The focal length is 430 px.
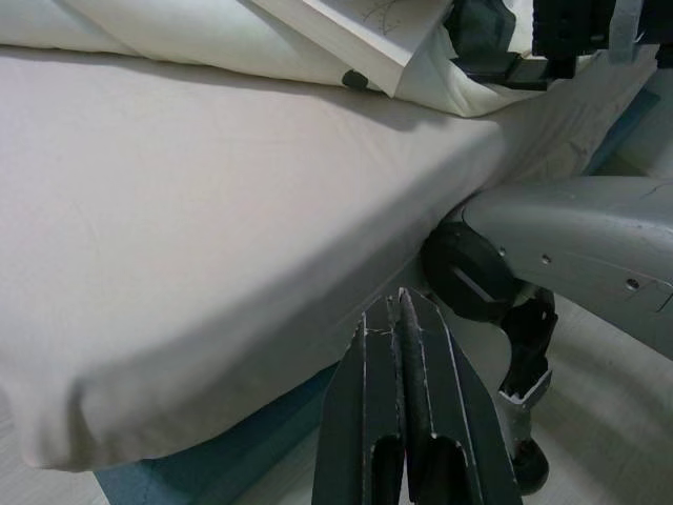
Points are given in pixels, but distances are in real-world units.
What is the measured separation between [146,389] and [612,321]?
25.1 centimetres

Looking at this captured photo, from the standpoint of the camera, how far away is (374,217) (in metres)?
0.239

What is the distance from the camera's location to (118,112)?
0.253 meters

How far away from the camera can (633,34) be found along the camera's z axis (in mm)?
193

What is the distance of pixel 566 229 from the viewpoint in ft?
0.822

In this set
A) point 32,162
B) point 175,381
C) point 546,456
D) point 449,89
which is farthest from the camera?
point 546,456

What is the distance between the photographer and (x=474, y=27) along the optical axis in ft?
0.890

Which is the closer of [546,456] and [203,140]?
[203,140]

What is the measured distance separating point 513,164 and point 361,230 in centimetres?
16.9

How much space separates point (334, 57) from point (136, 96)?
0.413 feet

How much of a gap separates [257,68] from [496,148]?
171mm

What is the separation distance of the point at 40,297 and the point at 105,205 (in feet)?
0.178

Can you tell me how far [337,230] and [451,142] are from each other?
102 mm

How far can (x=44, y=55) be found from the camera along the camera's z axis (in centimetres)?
27.3

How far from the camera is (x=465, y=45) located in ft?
0.906

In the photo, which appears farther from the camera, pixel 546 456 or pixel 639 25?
pixel 546 456

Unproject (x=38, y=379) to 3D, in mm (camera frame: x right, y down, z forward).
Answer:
(-124, 51, 173)

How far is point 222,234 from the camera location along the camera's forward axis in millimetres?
215

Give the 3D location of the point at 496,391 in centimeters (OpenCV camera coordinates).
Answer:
(14.2, 12.8, 39.6)

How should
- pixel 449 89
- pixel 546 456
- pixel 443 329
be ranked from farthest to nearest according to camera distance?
pixel 546 456 > pixel 449 89 > pixel 443 329

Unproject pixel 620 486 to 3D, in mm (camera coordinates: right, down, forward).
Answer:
(373, 313, 575)

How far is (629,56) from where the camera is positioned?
0.663ft
